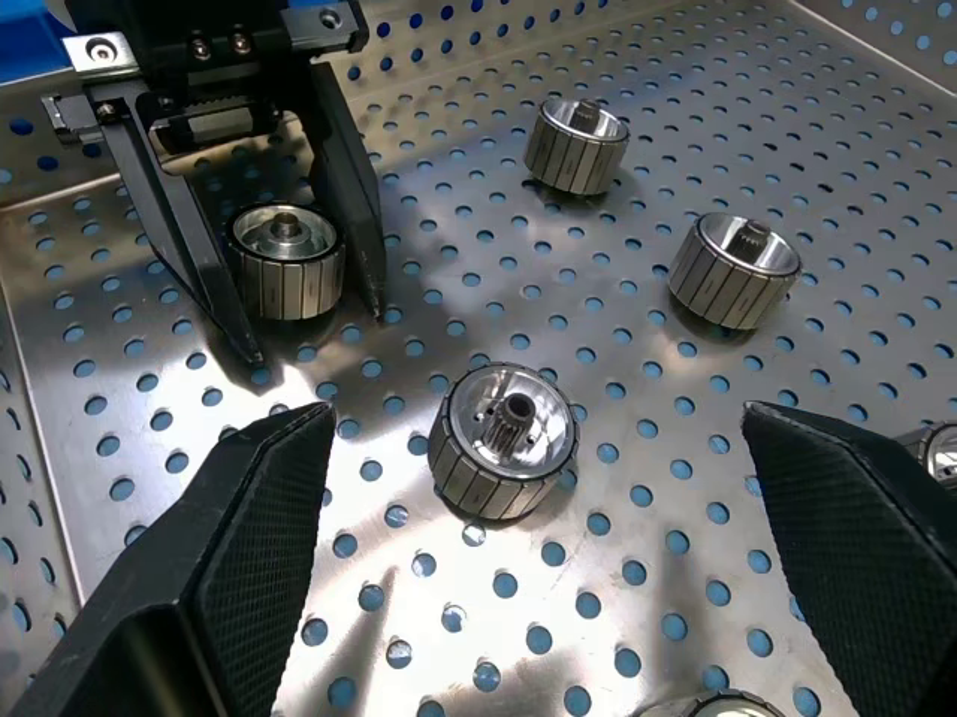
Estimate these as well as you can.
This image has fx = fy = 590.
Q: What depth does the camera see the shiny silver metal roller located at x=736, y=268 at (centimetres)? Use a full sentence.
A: The shiny silver metal roller located at x=736, y=268 sits 18 cm from the camera.
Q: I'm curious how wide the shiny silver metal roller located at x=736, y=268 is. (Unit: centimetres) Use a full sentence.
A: The shiny silver metal roller located at x=736, y=268 has a width of 3 cm.
